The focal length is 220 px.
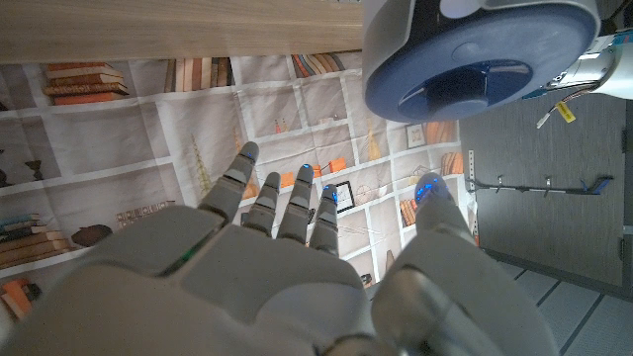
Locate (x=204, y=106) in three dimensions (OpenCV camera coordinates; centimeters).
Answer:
(-32.8, -20.8, 62.7)

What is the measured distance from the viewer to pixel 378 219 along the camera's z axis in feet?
2.830

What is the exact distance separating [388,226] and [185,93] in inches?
31.42

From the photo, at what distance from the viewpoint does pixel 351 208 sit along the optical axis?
0.817 metres

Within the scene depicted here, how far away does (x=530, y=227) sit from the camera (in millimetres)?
1653

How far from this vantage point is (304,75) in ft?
2.424

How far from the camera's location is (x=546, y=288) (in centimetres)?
153.4

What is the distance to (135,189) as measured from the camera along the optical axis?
573 mm

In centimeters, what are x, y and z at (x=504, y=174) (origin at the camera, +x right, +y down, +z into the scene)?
(141.7, -8.0, 169.7)

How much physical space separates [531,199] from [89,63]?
237.0cm

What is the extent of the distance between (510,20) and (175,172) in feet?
2.306

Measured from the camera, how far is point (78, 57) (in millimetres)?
493

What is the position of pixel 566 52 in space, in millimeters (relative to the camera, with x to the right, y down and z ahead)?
(146, -73, 131)

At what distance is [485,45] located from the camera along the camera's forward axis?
0.405 ft

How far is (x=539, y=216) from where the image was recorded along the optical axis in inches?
62.76

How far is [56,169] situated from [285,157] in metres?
0.543

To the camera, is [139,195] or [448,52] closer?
[448,52]

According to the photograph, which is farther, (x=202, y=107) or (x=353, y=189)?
(x=353, y=189)

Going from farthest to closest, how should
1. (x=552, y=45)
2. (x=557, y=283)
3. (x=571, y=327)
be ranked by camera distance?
(x=557, y=283) > (x=571, y=327) > (x=552, y=45)

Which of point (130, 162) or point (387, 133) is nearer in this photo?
point (130, 162)

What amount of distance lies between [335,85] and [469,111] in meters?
0.649

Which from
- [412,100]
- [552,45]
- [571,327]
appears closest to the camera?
[552,45]

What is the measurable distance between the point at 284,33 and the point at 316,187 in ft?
1.395
